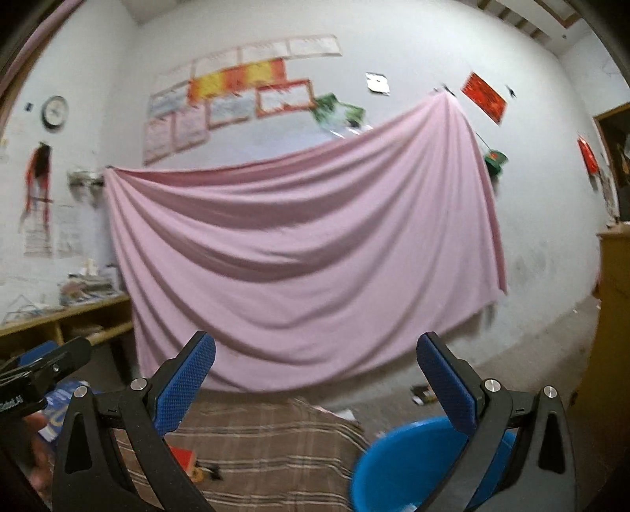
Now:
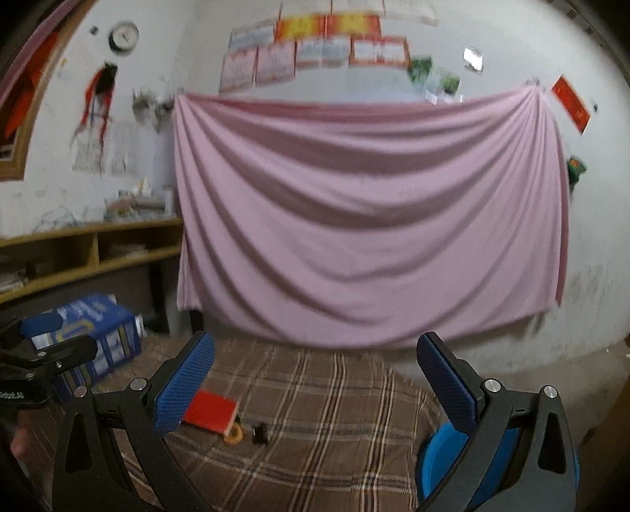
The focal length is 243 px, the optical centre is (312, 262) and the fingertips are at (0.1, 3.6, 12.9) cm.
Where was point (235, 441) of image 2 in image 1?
[197, 479]
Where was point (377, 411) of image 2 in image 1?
[298, 445]
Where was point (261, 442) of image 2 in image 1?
[216, 478]
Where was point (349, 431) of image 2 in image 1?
[278, 462]
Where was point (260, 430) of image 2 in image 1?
[214, 469]
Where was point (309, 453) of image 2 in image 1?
[250, 481]
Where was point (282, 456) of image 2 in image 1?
[232, 486]
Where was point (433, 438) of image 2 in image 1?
[363, 457]
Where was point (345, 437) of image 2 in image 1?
[275, 467]
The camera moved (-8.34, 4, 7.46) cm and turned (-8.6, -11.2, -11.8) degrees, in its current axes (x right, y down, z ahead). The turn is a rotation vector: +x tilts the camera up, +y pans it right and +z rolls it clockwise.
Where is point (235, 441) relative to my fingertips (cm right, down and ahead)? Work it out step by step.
Match in image 1: (197, 479)
Lens distortion: too large to triangulate
Estimated depth ≈ 19.1 cm
Right of the camera ≈ -8.0 cm
Down from the camera ≈ 18.5 cm
Offset = (right, down, depth) − fingertips = (-8.0, 18.5, 19.1) − (0.1, 3.6, 12.9) = (-8.1, 14.9, 6.2) cm
Would the fingertips close on that exact spot? no
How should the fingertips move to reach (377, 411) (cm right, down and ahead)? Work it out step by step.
Match in image 1: (298, 445)
Lens distortion: too large to triangulate
Estimated depth ≈ 23.0 cm
Right of the camera ≈ 7.3 cm
Down from the camera ≈ 16.9 cm
Offset = (right, down, depth) − fingertips = (7.3, 16.9, 23.0) − (0.1, 3.6, 12.9) = (7.2, 13.3, 10.1) cm
Would the fingertips close on that exact spot? no
